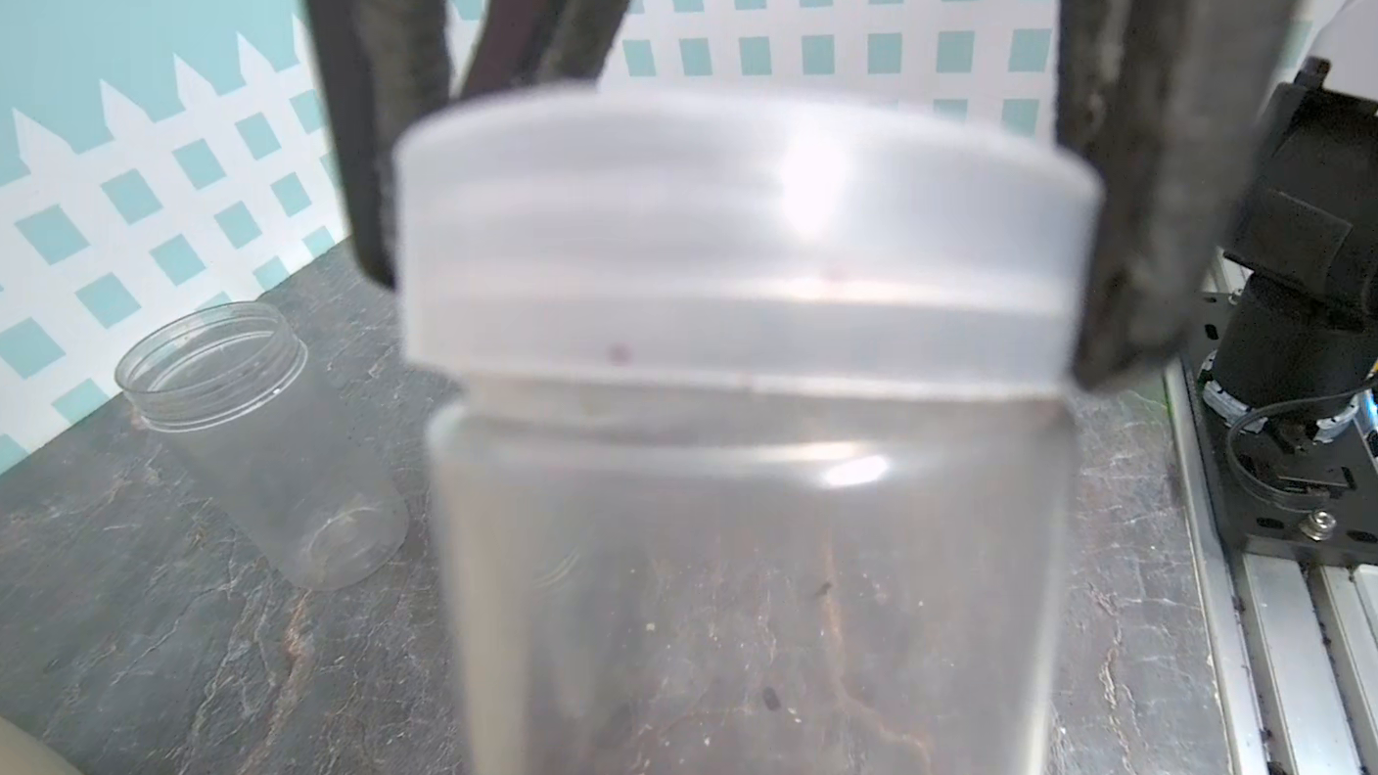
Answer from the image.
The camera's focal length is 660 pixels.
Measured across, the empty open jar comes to 6.5 cm.
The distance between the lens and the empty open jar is 27.8 cm.
